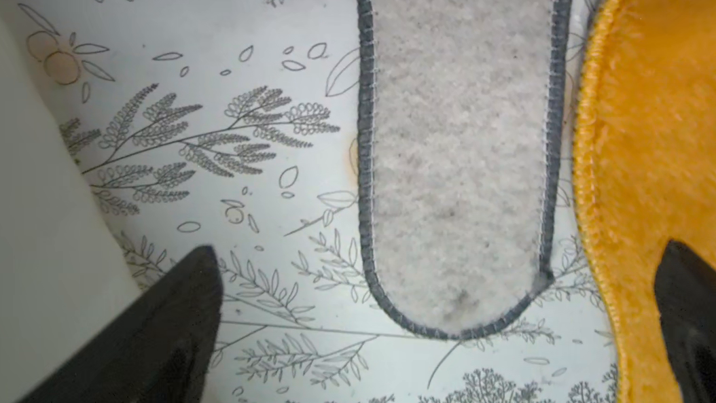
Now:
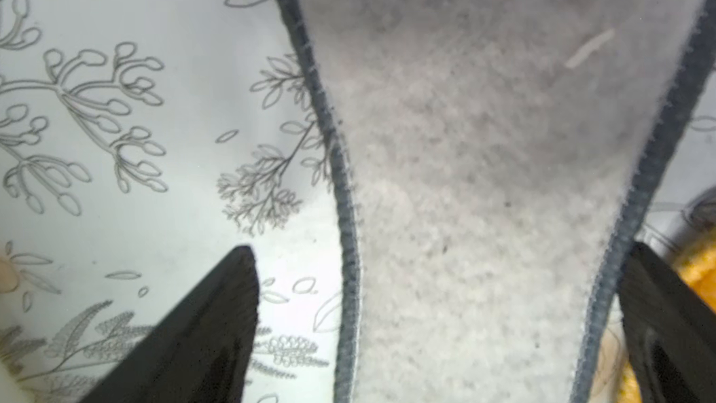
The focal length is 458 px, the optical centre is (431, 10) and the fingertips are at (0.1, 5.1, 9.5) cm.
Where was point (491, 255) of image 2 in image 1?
out of view
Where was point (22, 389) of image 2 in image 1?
[86, 181]
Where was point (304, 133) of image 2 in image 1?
out of view
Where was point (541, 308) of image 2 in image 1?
[515, 23]
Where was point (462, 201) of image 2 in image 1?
out of view
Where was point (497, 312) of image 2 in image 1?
[481, 28]
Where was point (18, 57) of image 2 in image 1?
out of view
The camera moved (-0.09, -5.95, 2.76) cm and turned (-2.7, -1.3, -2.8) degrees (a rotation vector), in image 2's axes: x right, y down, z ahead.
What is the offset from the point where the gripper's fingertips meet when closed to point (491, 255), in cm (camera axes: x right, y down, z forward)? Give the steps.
Match in image 1: out of view, so can't triangulate
Estimated depth ≈ 10.1 cm
Right of the camera ≈ 1.3 cm
Down from the camera ≈ 5.1 cm
Offset = (right, down, depth) - fingertips = (1.3, 5.1, 10.1) - (0.1, 5.1, 9.5) = (1.2, 0.0, 0.6) cm
Between the fingers? maybe
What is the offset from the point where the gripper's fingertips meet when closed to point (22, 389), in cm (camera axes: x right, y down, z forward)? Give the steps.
Match in image 1: (86, 181)
Lens distortion: small
Corrected for the turn = (86, 181) rotated by (2.7, 1.3, 2.8) degrees = (100, 138)
Parallax in y = 138 - 389 = -251 px
Pixels from centre = 138 - 10 = 128 px
Depth = (focal length * move down - pixels from centre * move ahead) / parallax = (458 * (-5.95) - 128 * 2.76) / (-251) = (-2725.1 - 353.28) / (-251) = -3078.38 / (-251) = 12.3 cm
Right of the camera ≈ -11.1 cm
Down from the camera ≈ 9.5 cm
Offset = (right, down, depth) - fingertips = (-11.1, 9.5, 12.3) - (0.1, 5.1, 9.5) = (-11.2, 4.4, 2.8) cm
Between the fingers? no
